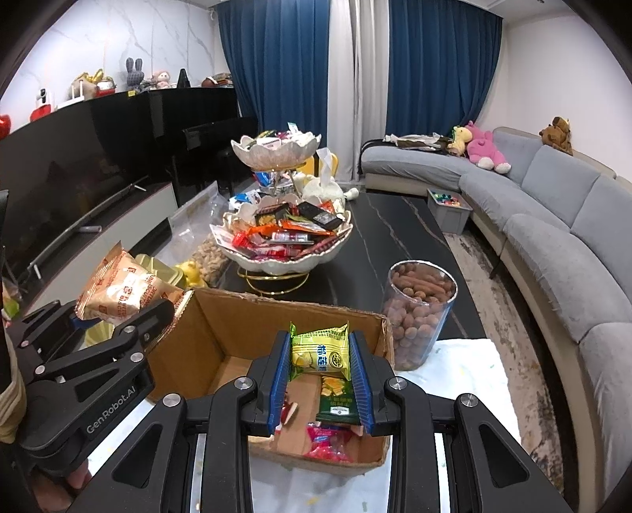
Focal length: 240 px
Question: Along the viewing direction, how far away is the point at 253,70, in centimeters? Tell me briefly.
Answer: The depth of the point at 253,70 is 181.7 cm.

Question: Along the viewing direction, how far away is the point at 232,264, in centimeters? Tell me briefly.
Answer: The depth of the point at 232,264 is 57.0 cm.

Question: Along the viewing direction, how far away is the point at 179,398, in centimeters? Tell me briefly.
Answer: The depth of the point at 179,398 is 6.6 cm.

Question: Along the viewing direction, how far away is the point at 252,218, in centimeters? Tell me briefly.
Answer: The depth of the point at 252,218 is 55.1 cm.

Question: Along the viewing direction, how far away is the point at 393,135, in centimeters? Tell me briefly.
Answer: The depth of the point at 393,135 is 177.1 cm.

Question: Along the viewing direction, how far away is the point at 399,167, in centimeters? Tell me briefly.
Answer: The depth of the point at 399,167 is 157.6 cm.

